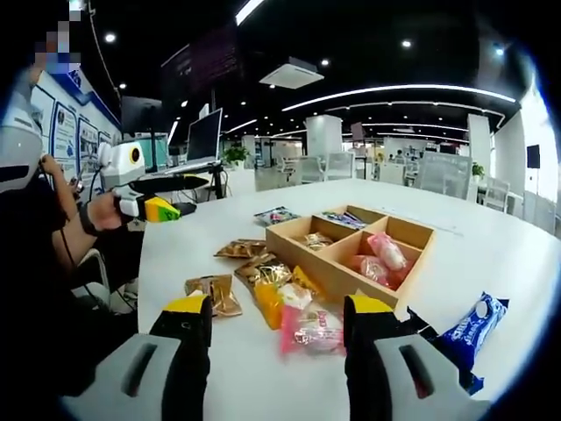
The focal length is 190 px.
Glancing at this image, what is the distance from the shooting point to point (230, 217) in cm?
46.9

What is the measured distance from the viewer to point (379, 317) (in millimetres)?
66

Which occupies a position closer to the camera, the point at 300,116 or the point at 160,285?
the point at 160,285

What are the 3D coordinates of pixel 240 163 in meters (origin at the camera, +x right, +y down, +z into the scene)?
(-0.450, -0.601, 2.122)

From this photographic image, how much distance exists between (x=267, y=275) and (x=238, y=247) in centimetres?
8.2

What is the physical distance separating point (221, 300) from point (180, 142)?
6633mm

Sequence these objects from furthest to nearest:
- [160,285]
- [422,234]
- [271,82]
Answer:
1. [271,82]
2. [422,234]
3. [160,285]

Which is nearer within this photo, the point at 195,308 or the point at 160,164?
the point at 195,308

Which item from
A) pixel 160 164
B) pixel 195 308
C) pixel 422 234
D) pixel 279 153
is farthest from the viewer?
pixel 279 153

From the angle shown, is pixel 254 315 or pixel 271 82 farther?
pixel 271 82

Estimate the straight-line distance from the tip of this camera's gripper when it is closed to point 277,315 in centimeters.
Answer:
5.2

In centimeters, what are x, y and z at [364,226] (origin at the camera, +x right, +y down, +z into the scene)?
(13.2, 2.0, 26.2)

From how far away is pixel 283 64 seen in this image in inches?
88.71

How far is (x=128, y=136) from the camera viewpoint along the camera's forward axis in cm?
108.0

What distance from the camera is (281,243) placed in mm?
242

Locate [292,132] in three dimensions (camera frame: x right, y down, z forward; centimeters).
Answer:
(42.6, -247.0, 518.3)

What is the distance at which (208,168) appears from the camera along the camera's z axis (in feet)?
2.44

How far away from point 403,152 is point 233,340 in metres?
6.14

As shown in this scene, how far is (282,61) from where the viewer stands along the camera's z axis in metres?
2.27

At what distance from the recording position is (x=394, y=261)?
169 millimetres

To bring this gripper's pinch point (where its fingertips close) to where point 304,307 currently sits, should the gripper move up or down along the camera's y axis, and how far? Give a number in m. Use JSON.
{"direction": "down", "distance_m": 0.034}

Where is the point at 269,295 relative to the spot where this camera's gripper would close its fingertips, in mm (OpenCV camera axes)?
(-20, 28, 48)

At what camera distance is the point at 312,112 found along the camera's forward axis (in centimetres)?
499.6

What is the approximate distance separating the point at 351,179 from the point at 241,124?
5045 mm

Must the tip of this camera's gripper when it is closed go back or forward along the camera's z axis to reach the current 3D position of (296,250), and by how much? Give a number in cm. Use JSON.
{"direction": "forward", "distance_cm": 9.0}

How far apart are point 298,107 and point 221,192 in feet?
16.09

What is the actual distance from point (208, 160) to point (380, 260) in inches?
30.57
